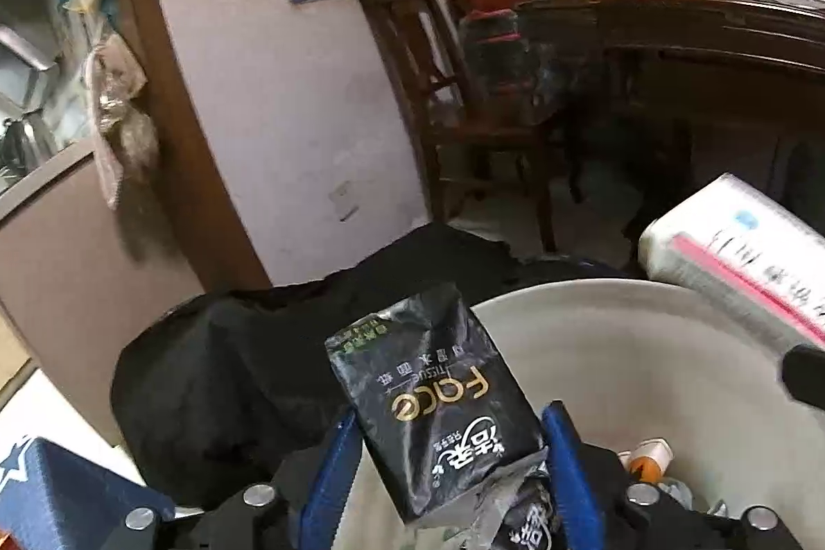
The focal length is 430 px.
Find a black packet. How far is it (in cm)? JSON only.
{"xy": [432, 410], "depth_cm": 10.8}
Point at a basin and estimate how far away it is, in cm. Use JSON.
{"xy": [765, 383], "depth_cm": 18.7}
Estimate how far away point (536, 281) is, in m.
0.870
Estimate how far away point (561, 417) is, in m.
0.106
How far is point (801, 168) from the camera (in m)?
0.808
